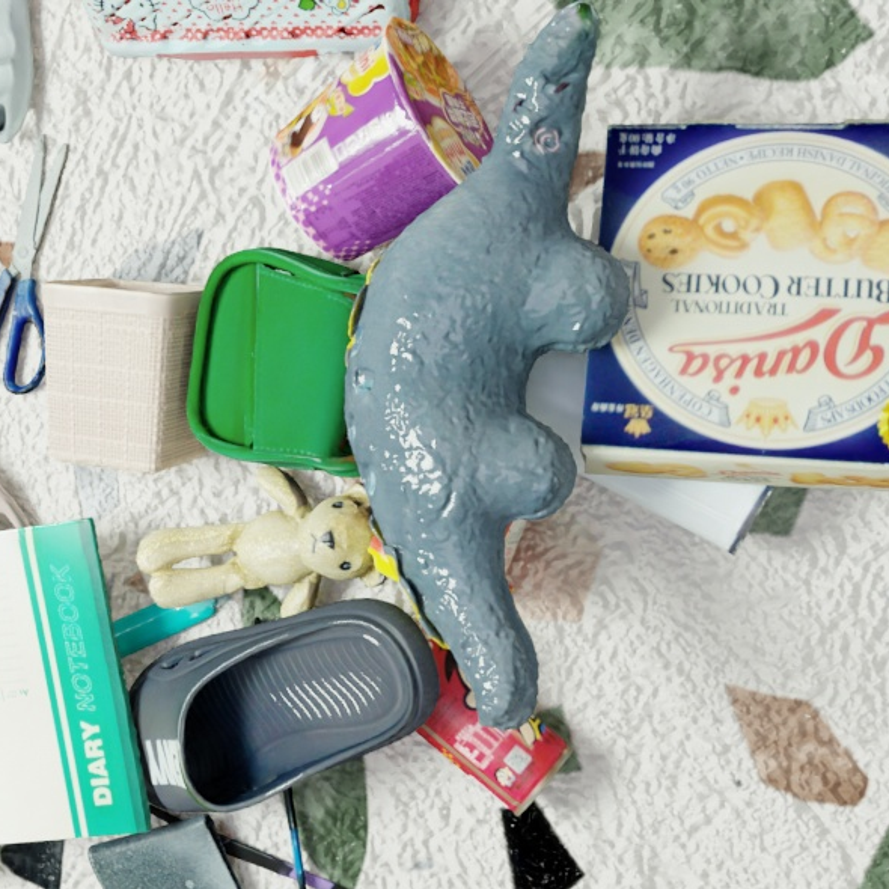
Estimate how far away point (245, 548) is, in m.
0.825
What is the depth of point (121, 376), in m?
0.818
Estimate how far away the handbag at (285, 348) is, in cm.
83.1
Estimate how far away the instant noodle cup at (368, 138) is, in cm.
77.8
